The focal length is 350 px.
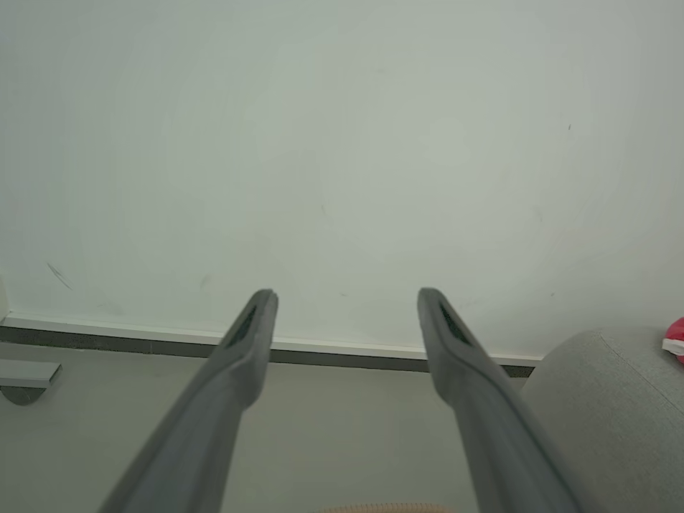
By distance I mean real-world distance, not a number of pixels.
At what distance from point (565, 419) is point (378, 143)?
0.536m

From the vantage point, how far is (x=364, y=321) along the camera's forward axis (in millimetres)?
773

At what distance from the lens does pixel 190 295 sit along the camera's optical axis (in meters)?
0.686

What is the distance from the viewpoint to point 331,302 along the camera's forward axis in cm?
73.7

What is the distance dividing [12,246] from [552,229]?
1.029 m

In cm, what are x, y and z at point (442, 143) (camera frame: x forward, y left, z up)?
(61.3, -17.4, 19.5)

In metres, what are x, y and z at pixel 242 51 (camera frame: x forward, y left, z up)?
(0.516, 0.146, 0.301)

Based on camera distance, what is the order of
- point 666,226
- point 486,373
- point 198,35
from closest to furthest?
point 486,373 < point 198,35 < point 666,226

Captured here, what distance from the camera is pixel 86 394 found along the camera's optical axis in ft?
2.024

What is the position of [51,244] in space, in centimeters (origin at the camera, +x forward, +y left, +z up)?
(60.3, 51.8, 2.2)

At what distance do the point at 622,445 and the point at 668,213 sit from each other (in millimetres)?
563

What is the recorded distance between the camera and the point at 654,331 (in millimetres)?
533

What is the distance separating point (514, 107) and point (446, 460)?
2.154ft

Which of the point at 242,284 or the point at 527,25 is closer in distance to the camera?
the point at 527,25

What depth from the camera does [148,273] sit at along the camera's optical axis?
653 mm

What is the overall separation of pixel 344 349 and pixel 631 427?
1.687ft

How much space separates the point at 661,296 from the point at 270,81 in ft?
3.369

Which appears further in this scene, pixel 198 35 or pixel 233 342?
pixel 198 35

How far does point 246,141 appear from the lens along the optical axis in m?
0.572

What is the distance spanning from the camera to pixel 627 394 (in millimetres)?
459

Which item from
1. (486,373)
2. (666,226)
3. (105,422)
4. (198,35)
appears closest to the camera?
(486,373)

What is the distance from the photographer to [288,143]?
0.581 meters

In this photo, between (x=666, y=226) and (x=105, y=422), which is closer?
(x=105, y=422)
